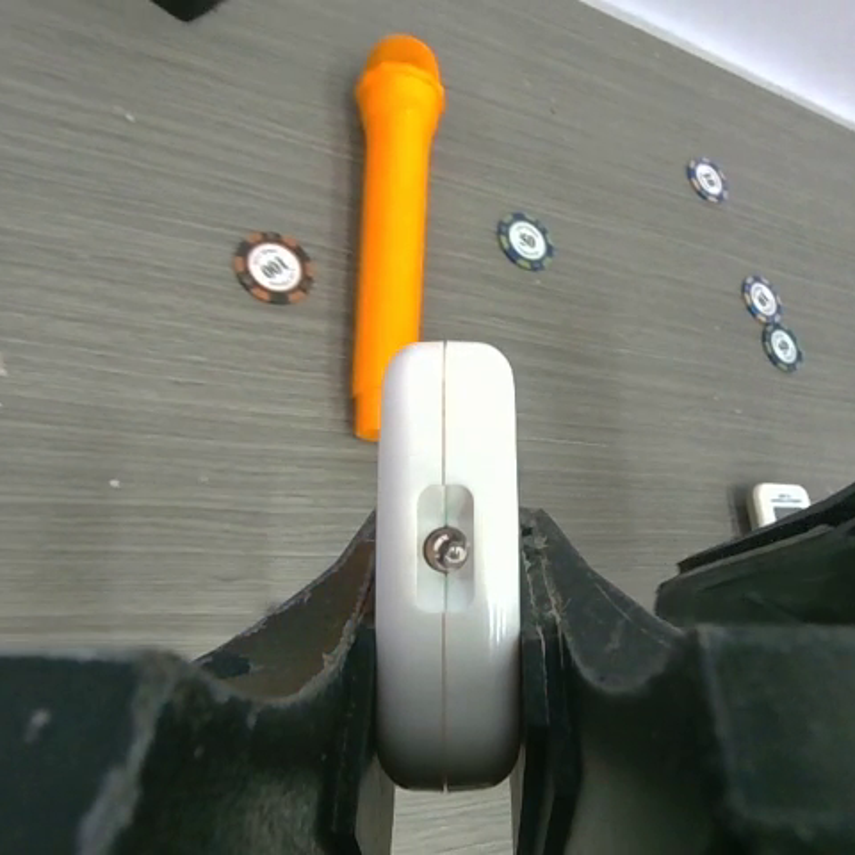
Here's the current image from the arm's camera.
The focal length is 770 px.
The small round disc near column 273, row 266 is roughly 4 cm across.
